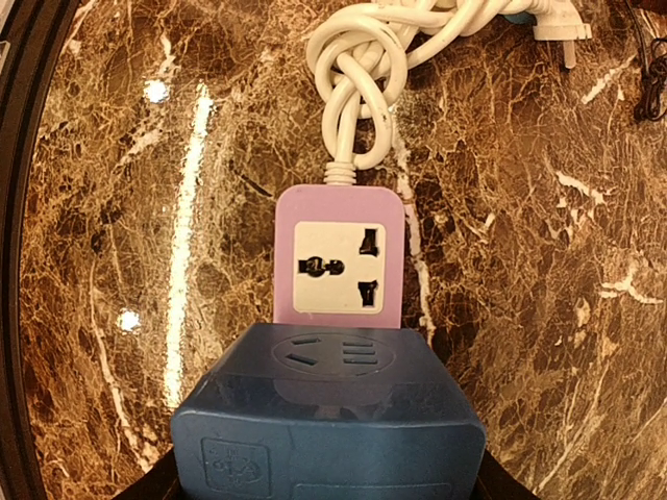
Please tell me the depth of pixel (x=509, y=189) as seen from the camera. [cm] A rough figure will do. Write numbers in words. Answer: Sixteen centimetres.
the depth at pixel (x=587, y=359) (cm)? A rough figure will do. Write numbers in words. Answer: Seventeen centimetres.
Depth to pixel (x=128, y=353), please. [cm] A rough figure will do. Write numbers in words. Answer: Sixteen centimetres.
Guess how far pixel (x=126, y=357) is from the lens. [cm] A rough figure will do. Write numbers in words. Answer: Sixteen centimetres.
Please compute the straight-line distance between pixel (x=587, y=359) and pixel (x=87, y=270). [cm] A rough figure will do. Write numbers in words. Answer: Twenty-nine centimetres.
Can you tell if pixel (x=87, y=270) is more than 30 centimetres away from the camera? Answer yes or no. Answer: No.
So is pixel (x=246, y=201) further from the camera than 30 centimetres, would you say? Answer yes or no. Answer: No.
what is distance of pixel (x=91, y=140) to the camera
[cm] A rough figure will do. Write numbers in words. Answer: Sixteen centimetres.
